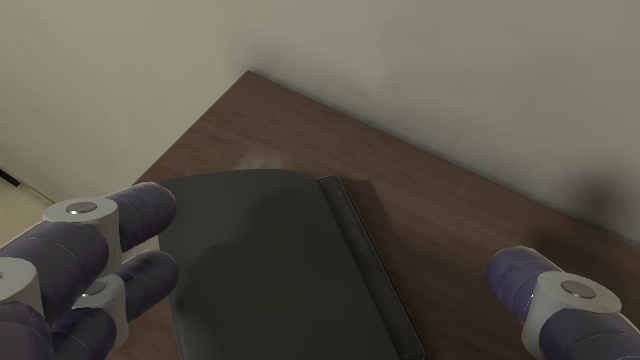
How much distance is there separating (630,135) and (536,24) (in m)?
0.075

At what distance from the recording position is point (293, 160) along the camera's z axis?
0.888 ft

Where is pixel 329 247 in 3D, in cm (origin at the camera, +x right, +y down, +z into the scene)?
(0.4, 3.1, 18.6)

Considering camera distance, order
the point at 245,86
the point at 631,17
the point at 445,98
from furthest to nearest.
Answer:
the point at 245,86 → the point at 445,98 → the point at 631,17

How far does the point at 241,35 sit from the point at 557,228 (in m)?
0.251

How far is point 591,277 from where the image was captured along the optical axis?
0.233 metres

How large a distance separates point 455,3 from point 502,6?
0.071 ft

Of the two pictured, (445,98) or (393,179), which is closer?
(445,98)

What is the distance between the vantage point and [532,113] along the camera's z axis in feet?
0.714

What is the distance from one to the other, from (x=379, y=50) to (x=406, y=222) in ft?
0.347

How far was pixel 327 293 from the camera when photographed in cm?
16.7

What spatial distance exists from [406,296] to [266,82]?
0.187m

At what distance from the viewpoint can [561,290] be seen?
10.0cm

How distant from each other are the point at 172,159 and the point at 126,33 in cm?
18.7

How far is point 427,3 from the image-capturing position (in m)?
0.202

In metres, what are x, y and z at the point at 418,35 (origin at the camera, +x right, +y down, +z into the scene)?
(0.054, -0.079, 0.218)

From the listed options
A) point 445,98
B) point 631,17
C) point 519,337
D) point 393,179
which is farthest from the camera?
point 393,179

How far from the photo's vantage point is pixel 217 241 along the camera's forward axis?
16.3 centimetres

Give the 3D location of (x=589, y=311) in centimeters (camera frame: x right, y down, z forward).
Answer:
(6.2, 3.0, 9.2)

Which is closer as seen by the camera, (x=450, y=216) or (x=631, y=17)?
(x=631, y=17)

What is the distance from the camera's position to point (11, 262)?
73 mm

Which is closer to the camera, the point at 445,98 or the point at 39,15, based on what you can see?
the point at 445,98

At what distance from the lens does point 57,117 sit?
28.52 inches
